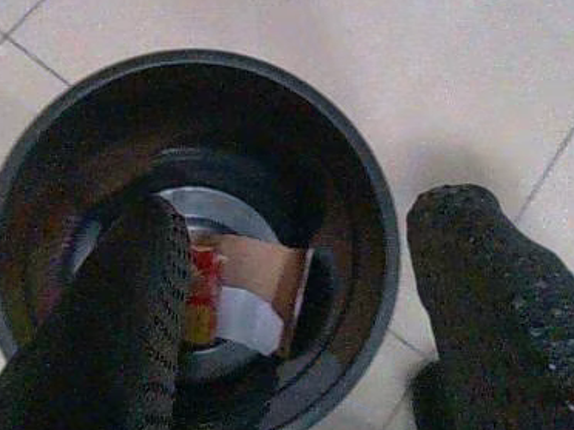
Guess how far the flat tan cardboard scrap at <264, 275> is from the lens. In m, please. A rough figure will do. 0.55
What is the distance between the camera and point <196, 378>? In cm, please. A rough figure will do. 53
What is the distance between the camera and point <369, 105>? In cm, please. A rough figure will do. 67
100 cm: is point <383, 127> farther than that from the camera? No
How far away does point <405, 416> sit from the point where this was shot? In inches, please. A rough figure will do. 24
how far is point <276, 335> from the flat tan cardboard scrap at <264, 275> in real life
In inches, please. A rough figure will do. 2
